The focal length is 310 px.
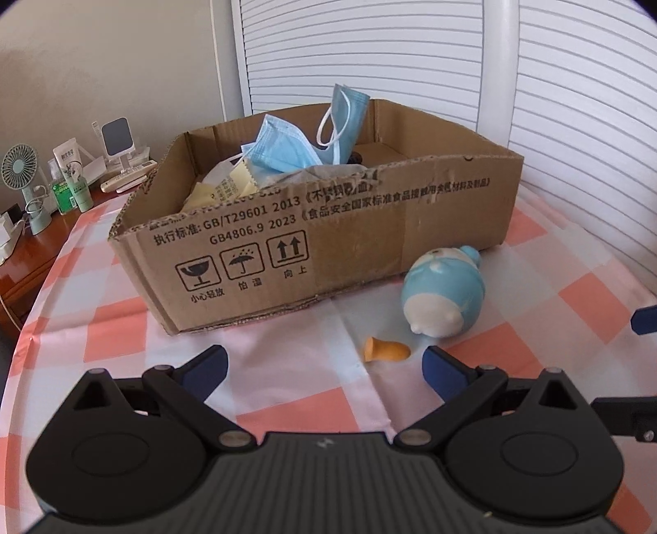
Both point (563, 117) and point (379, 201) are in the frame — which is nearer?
point (379, 201)

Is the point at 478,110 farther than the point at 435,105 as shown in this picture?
No

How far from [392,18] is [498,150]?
40.2 centimetres

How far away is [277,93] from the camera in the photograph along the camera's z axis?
71.0 cm

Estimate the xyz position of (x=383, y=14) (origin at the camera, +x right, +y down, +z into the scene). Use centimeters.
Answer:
(10.2, -45.5, 38.4)

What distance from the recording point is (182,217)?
0.126m

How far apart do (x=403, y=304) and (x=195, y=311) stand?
0.380 ft

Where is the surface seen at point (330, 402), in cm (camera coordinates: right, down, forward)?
(0.3, 6.2, 13.9)

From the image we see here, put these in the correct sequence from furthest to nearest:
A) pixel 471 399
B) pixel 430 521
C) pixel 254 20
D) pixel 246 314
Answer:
pixel 254 20 > pixel 246 314 > pixel 471 399 > pixel 430 521

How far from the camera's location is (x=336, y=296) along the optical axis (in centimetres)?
19.0

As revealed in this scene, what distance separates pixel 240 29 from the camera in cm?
66.0

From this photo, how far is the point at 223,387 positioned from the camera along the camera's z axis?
5.82 inches

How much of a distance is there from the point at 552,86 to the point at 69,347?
1.835 feet

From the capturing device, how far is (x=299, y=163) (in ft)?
0.866

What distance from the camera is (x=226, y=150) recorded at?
334mm

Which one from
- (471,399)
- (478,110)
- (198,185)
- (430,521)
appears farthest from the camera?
(478,110)

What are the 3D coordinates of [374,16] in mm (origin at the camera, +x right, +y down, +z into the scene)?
(89, -462, 398)

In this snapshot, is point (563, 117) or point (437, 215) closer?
point (437, 215)

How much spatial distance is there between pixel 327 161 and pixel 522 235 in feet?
0.600

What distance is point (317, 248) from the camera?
0.161m

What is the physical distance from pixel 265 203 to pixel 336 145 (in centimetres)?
13.6

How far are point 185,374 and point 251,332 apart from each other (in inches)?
3.05

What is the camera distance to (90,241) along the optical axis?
273mm
